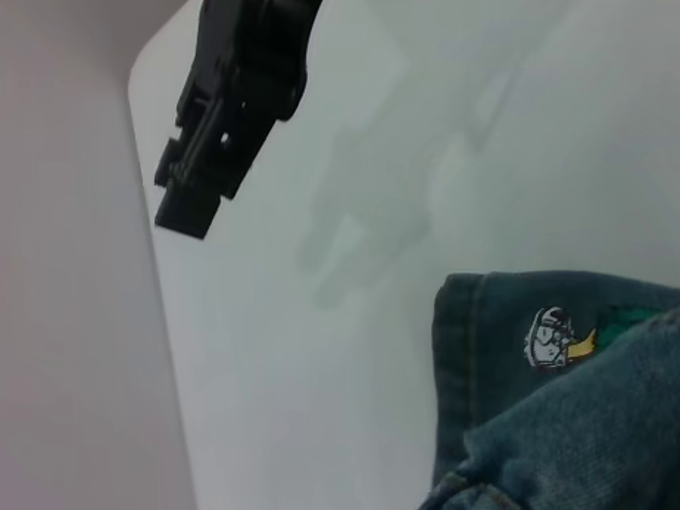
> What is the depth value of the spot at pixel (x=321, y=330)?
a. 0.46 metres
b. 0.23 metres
a. 0.46 metres
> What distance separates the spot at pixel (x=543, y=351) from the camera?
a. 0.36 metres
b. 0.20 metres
a. 0.36 metres
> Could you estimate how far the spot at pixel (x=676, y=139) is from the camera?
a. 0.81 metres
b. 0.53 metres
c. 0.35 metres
c. 0.35 metres
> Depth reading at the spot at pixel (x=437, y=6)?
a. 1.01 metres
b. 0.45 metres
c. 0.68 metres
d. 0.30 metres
b. 0.45 metres
